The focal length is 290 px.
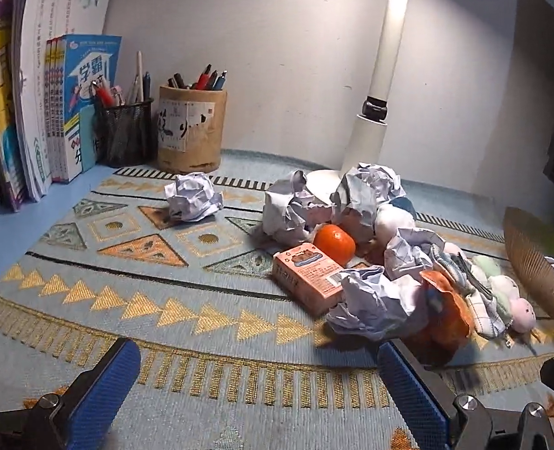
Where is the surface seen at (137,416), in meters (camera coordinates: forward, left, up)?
(0.113, 0.073, -0.100)

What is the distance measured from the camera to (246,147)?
45.8cm

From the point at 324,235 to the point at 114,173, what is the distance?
0.30 metres

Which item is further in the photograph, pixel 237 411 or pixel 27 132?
pixel 27 132

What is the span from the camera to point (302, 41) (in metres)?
0.37

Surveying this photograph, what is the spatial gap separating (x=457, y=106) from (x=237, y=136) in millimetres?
391

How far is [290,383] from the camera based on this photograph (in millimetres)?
151

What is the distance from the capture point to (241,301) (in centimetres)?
20.3

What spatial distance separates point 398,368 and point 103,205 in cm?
32.3

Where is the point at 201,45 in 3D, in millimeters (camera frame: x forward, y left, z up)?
(371, 109, 282)

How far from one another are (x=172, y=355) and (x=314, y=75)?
0.41 meters

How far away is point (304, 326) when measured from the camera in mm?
193

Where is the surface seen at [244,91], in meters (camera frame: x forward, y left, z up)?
(0.412, 0.046, 0.211)

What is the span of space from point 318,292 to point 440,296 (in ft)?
0.28

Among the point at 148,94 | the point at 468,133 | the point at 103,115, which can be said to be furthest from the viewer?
the point at 468,133

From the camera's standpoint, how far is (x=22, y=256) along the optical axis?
0.19 meters

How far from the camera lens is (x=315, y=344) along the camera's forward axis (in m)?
0.18

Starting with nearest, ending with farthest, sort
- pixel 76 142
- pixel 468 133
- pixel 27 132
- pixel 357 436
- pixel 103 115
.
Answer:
1. pixel 357 436
2. pixel 27 132
3. pixel 76 142
4. pixel 103 115
5. pixel 468 133

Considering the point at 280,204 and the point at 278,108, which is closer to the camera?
the point at 280,204

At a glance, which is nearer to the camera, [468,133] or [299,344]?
[299,344]

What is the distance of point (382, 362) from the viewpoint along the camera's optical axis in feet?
0.33

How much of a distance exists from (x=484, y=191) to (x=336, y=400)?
0.55m

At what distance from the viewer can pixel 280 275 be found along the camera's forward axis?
0.23 m
